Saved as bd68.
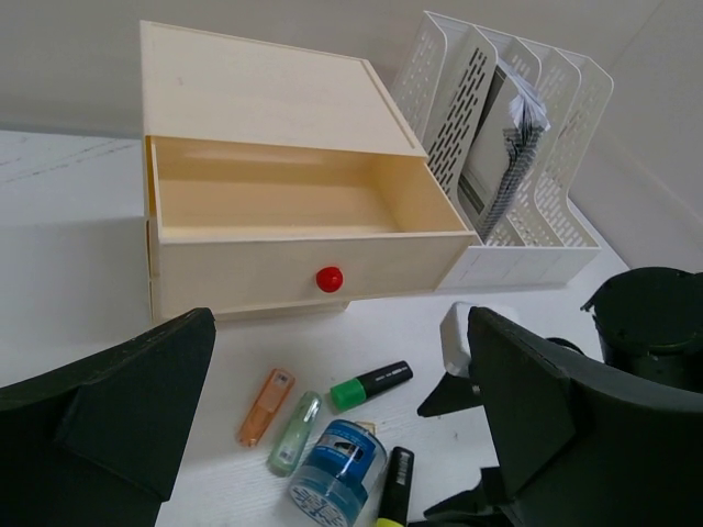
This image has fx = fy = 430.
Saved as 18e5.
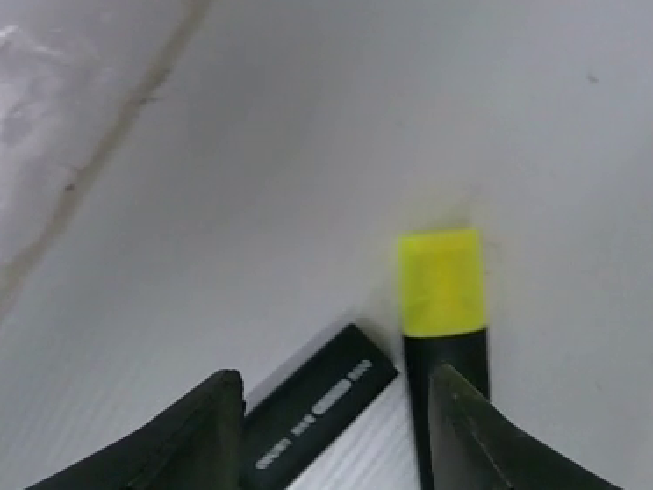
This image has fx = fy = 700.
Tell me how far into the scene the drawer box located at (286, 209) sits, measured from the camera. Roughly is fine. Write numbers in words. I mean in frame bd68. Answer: thirty-eight centimetres
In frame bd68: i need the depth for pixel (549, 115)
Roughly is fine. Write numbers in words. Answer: sixty-eight centimetres
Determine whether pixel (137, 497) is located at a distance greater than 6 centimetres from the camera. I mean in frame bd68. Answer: yes
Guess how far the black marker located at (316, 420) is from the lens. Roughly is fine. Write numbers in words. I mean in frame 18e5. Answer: twenty-two centimetres
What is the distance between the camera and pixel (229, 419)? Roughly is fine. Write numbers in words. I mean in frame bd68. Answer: forty-two centimetres
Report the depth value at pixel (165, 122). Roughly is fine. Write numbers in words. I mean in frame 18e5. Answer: twenty-two centimetres
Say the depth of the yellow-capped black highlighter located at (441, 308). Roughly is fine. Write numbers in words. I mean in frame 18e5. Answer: twenty-one centimetres
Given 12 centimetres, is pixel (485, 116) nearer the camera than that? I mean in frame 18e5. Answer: no
